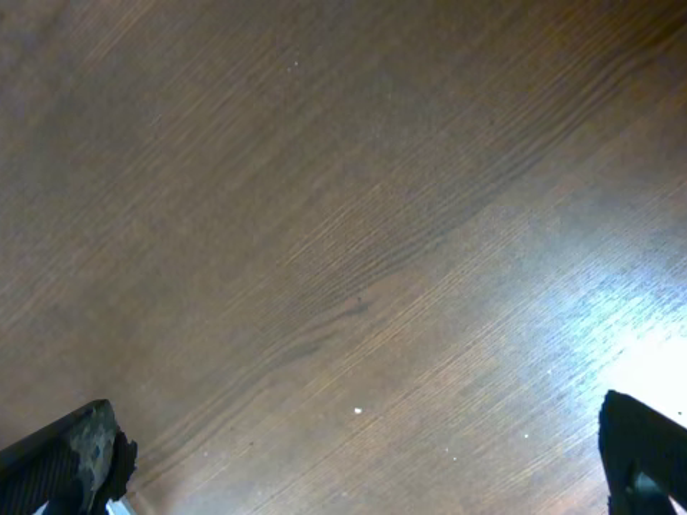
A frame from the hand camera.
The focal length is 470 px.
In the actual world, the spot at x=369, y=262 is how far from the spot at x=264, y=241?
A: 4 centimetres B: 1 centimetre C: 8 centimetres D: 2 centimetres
C
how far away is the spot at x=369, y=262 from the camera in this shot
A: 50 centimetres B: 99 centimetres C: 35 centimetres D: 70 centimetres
C
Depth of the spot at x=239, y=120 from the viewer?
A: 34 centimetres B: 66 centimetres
A
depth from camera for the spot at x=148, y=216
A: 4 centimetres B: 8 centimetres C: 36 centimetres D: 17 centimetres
C
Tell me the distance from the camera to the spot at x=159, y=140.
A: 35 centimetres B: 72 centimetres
A
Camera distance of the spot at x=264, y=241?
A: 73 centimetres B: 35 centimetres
B
